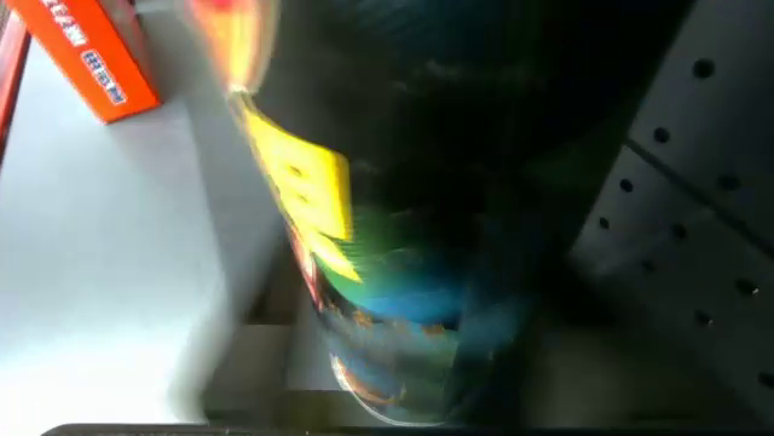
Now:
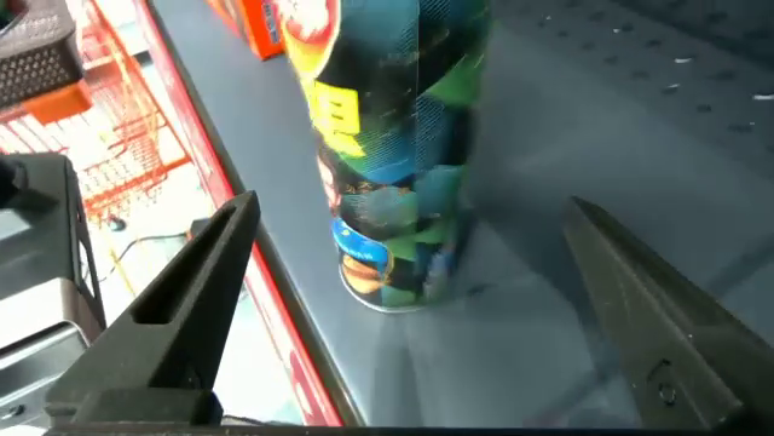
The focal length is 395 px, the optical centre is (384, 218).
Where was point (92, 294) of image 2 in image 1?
out of view
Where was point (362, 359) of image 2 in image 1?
out of view
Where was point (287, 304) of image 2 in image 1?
out of view
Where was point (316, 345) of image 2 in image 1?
out of view
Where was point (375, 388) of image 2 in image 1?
out of view
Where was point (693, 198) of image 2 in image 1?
out of view
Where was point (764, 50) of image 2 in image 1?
out of view
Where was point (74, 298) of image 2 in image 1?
out of view
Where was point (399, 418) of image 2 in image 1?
out of view
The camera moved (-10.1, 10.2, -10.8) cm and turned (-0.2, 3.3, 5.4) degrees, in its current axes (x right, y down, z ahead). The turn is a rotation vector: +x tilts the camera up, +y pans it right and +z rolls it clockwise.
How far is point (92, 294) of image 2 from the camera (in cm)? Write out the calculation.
Match in image 1: out of view, so can't triangulate
Estimated depth ~ 38.7 cm
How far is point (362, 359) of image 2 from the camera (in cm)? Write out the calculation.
Match in image 1: out of view, so can't triangulate
Estimated depth ~ 21.1 cm
